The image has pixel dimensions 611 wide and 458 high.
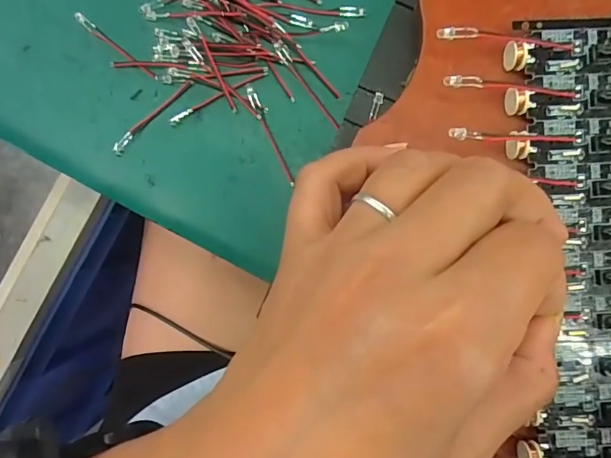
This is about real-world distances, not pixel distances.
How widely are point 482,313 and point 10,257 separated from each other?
43.6cm

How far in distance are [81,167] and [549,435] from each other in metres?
0.224

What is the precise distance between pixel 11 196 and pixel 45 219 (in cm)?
4.9

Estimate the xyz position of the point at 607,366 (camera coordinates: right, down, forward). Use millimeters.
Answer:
(108, 49, 163)

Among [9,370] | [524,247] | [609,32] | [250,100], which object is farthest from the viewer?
[9,370]

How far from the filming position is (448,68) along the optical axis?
170mm

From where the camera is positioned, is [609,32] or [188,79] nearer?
[609,32]

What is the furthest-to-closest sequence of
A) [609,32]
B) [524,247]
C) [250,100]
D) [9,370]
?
[9,370] > [250,100] > [609,32] > [524,247]

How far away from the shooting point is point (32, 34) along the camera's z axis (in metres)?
0.219

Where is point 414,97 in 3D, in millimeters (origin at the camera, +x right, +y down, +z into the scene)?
(41, -49, 171)

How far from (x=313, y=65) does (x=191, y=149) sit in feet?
0.225

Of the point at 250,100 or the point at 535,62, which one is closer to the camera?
the point at 535,62

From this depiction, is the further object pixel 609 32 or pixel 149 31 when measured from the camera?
pixel 149 31

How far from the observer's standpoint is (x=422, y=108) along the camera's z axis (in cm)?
17.1

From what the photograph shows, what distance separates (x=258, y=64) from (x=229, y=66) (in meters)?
0.014

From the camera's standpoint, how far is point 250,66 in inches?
8.27

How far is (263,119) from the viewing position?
209 mm

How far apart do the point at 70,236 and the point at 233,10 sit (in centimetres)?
27.3

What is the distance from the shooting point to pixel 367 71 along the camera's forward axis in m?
0.192

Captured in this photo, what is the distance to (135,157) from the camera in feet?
0.703

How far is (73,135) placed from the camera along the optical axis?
0.215m

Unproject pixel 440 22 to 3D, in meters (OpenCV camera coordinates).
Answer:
(0.051, -0.077, 0.171)

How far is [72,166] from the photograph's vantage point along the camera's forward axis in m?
0.215
